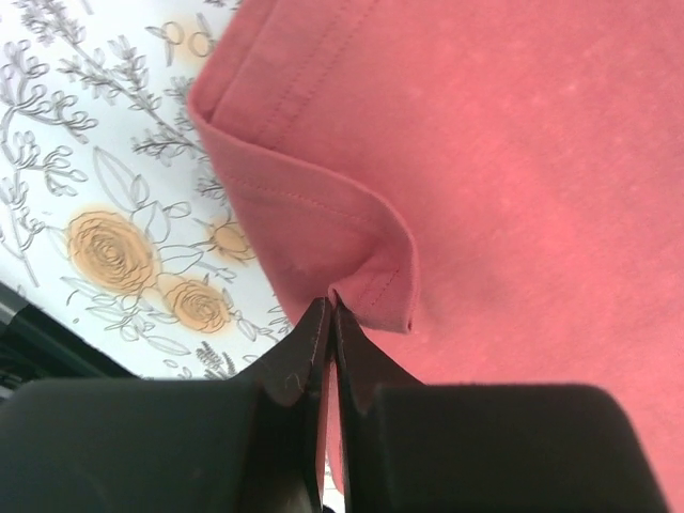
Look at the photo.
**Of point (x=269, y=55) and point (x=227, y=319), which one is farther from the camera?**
Point (x=227, y=319), by depth.

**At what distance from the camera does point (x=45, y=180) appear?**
159 mm, roughly.

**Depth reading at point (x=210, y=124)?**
The depth is 135 mm.

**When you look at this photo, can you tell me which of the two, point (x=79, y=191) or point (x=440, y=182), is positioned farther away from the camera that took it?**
Point (x=79, y=191) is the farther one.

